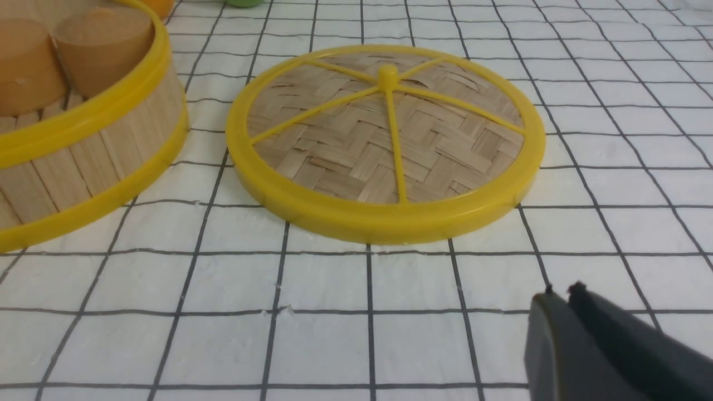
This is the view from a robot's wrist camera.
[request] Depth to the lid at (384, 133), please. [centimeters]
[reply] 33.2
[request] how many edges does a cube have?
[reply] A cube has 12 edges.
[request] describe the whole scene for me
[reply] A round woven lid with a yellow rim, yellow spokes and a center knob lies on a white surface with a dark grid of lines. To its left is part of a round slatted container with a yellow rim, holding tan rounded pieces. A dark gripper tip pokes in at the bottom right, and bits of orange and green show at the top edge.
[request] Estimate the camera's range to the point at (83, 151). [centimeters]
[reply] 28.6
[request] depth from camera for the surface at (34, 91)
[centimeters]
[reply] 34.0
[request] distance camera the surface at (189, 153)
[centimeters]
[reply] 36.3
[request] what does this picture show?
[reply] A yellow-rimmed woven lid on a white gridded surface, next to a yellow-rimmed round container with tan pieces in it.
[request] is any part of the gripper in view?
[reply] Yes, at the bottom right.
